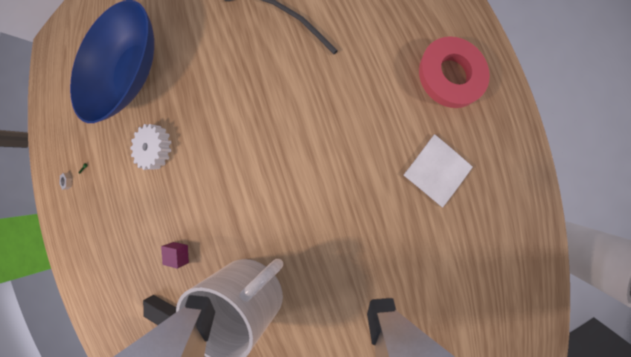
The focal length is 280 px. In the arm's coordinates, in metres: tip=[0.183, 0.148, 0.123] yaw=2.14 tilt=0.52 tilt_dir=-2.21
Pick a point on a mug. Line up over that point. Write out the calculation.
Mug: pixel (252, 310)
Spot straight below the gripper: (335, 229)
Gap right in the image ≈ -0.061 m
Gap up in the image ≈ -0.060 m
Image right, in the arm's axes = (cos(yaw), sin(yaw)) = (cos(2.14), sin(2.14)) = (-0.539, 0.842)
Image up, in the arm's axes = (-sin(yaw), cos(yaw)) = (-0.842, -0.539)
Move = gap right × image right + gap up × image up = -0.061 × (-0.539, 0.842) + (-0.060) × (-0.842, -0.539) = (0.083, -0.019) m
Target = tip + move = (0.183, 0.148) + (0.083, -0.019) = (0.266, 0.129) m
Length of the move = √(0.083² + (-0.019)²) = 0.085 m
Lined up before moving (within 0.02 m)? 0.085 ≥ 0.02, so no
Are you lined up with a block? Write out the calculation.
Block: pixel (175, 254)
Spot straight below the gripper: (335, 229)
Gap right in the image ≈ -0.178 m
Gap up in the image ≈ -0.036 m
Image right, in the arm's axes = (cos(yaw), sin(yaw)) = (cos(2.14), sin(2.14)) = (-0.539, 0.842)
Image up, in the arm's axes = (-sin(yaw), cos(yaw)) = (-0.842, -0.539)
Move = gap right × image right + gap up × image up = -0.178 × (-0.539, 0.842) + (-0.036) × (-0.842, -0.539) = (0.126, -0.130) m
Target = tip + move = (0.183, 0.148) + (0.126, -0.130) = (0.309, 0.018) m
Length of the move = √(0.126² + (-0.130)²) = 0.181 m
Lined up (within 0.02 m)? 0.181 ≥ 0.02, so no
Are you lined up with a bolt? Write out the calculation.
Bolt: pixel (82, 168)
Spot straight below the gripper: (335, 229)
Gap right in the image ≈ -0.393 m
Gap up in the image ≈ 0.067 m
Image right, in the arm's axes = (cos(yaw), sin(yaw)) = (cos(2.14), sin(2.14)) = (-0.539, 0.842)
Image up, in the arm's axes = (-sin(yaw), cos(yaw)) = (-0.842, -0.539)
Move = gap right × image right + gap up × image up = -0.393 × (-0.539, 0.842) + 0.067 × (-0.842, -0.539) = (0.155, -0.367) m
Target = tip + move = (0.183, 0.148) + (0.155, -0.367) = (0.338, -0.219) m
Length of the move = √(0.155² + (-0.367)²) = 0.398 m
Lined up (within 0.02 m)? 0.398 ≥ 0.02, so no
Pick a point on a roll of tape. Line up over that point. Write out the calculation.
Roll of tape: pixel (460, 56)
Spot straight below the gripper: (335, 229)
Gap right in the image ≈ 0.128 m
Gap up in the image ≈ 0.169 m
Image right, in the arm's axes = (cos(yaw), sin(yaw)) = (cos(2.14), sin(2.14)) = (-0.539, 0.842)
Image up, in the arm's axes = (-sin(yaw), cos(yaw)) = (-0.842, -0.539)
Move = gap right × image right + gap up × image up = 0.128 × (-0.539, 0.842) + 0.169 × (-0.842, -0.539) = (-0.211, 0.017) m
Target = tip + move = (0.183, 0.148) + (-0.211, 0.017) = (-0.028, 0.165) m
Length of the move = √((-0.211)² + 0.017²) = 0.212 m
Lined up before moving (within 0.02 m)? 0.212 ≥ 0.02, so no
